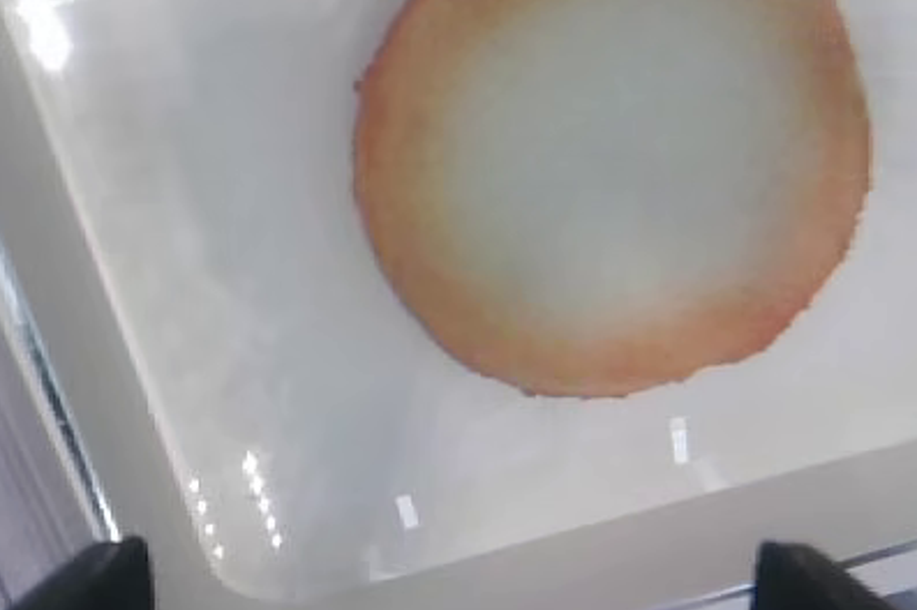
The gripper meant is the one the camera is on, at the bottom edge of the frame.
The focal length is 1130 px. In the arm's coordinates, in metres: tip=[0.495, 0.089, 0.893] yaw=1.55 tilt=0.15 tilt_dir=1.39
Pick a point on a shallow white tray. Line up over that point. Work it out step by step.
Shallow white tray: at (153, 5)
Spot straight below the gripper: (368, 269)
Error right in the image ≈ -0.035 m
Error up in the image ≈ 0.048 m
Image right, in the arm's axes = (cos(yaw), sin(yaw)) = (cos(1.55), sin(1.55)) = (0.021, 1.000)
Image up, in the arm's axes = (-sin(yaw), cos(yaw)) = (-1.000, 0.021)
Move = error right × image right + error up × image up = -0.035 × (0.021, 1.000) + 0.048 × (-1.000, 0.021) = (-0.049, -0.034) m
Target = tip + move = (0.495, 0.089) + (-0.049, -0.034) = (0.446, 0.055) m
Length of the move = √((-0.049)² + (-0.034)²) = 0.060 m
Lined up already (within 0.02 m)? 0.060 ≥ 0.02, so no
